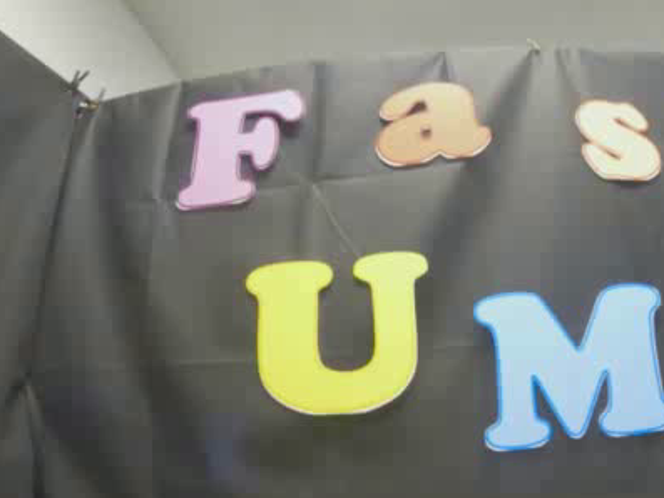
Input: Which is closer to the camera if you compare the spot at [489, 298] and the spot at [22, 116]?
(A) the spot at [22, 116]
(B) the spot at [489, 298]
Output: (B)
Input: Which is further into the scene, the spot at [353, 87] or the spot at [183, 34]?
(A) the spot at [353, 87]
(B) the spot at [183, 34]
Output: (B)
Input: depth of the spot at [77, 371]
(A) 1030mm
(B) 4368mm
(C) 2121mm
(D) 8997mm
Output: (A)
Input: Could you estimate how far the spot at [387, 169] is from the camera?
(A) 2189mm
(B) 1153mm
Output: (B)
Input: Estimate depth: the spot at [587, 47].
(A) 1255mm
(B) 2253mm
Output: (A)
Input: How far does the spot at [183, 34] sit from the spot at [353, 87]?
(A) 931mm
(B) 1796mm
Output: (B)
